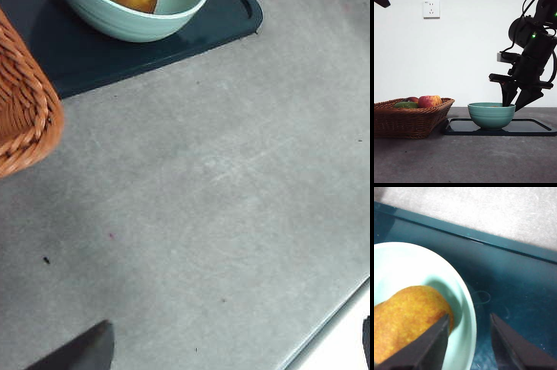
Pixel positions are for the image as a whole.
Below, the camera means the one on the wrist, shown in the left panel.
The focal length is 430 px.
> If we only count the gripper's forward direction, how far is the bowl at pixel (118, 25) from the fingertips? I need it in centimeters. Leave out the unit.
23.7
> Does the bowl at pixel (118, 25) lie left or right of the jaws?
left
